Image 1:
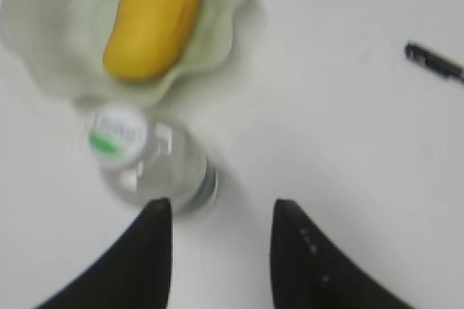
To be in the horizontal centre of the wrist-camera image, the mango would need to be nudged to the right.
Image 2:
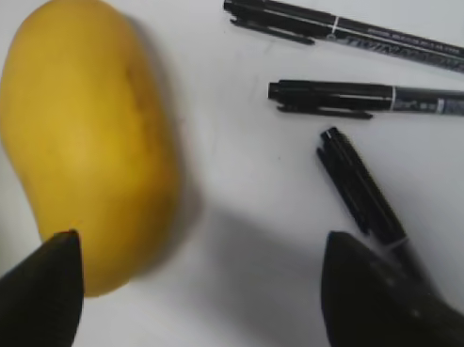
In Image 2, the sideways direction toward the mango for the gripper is left.
